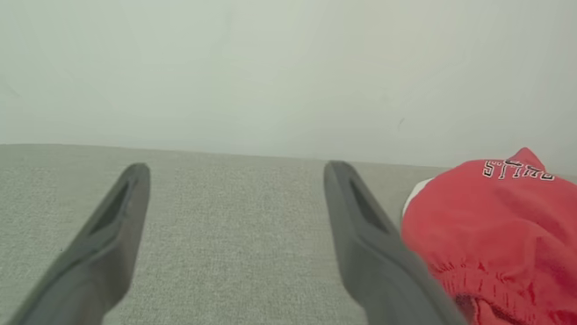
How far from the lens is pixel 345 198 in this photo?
9.8 centimetres

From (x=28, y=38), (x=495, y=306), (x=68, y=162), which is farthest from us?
(x=28, y=38)

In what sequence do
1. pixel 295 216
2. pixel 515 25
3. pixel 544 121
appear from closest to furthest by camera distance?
pixel 295 216, pixel 515 25, pixel 544 121

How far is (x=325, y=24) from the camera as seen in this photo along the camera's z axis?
0.588 metres

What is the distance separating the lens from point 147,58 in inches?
22.48

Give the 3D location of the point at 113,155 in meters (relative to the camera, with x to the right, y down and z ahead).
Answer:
(-0.195, -0.008, 0.454)

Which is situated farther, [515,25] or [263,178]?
[515,25]

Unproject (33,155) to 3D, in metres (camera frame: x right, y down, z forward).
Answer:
(-0.277, -0.008, 0.431)

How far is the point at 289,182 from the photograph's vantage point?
0.423 meters

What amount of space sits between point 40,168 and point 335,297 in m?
0.318

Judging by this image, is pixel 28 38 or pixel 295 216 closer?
pixel 295 216

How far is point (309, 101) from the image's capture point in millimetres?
628

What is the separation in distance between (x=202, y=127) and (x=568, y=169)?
582 mm

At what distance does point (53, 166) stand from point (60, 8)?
0.251 metres

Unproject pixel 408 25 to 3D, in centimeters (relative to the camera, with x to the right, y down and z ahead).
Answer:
(16.2, -18.7, 60.5)

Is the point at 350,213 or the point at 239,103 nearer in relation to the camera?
the point at 350,213

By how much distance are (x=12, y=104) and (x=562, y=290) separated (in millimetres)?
654

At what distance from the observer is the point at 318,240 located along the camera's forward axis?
1.097 feet

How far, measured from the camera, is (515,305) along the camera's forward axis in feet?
0.814

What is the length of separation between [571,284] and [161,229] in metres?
0.266

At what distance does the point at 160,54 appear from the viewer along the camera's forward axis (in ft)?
1.876

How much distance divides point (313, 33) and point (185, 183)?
1.002 ft

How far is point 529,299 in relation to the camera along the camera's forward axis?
25.6 cm
